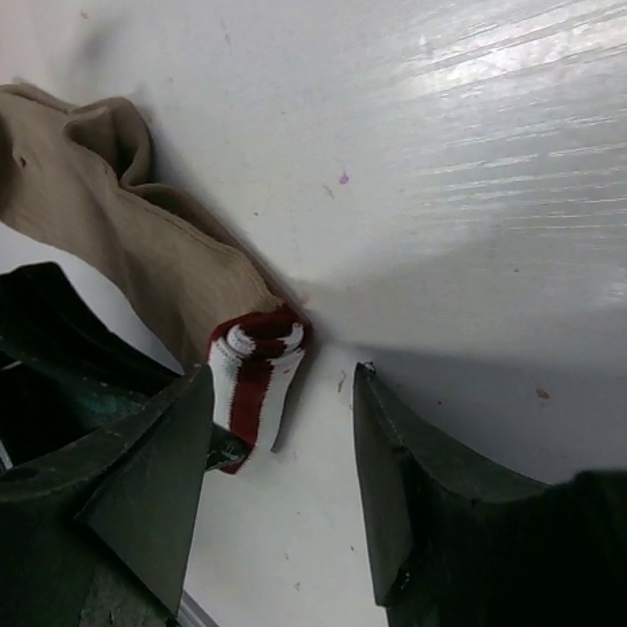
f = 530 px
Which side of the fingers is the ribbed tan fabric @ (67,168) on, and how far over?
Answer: left: 3.6 in
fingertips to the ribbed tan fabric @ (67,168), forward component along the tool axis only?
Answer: 4.1 in
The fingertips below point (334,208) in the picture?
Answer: yes
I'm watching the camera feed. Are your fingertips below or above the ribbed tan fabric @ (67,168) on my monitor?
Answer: below
